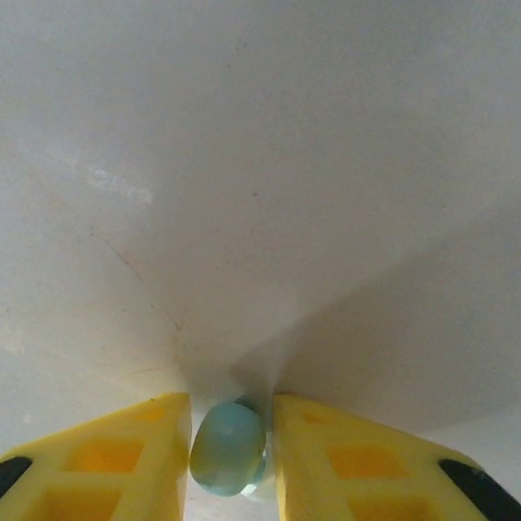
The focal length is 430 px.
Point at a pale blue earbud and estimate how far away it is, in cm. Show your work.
Position in the image: (228, 447)
Opposite edges: (228, 401), (228, 496)
Size in pixels = 496 - 401 = 95 px
Real size ≈ 1.8 cm
Distance from the camera = focal length * real size / size in pixels = 430 * 1.8 / 95 = 8.1 cm
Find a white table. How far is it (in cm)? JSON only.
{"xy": [206, 163], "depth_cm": 6.3}
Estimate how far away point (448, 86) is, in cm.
5.2
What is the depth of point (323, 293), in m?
0.072
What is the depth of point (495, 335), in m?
0.071
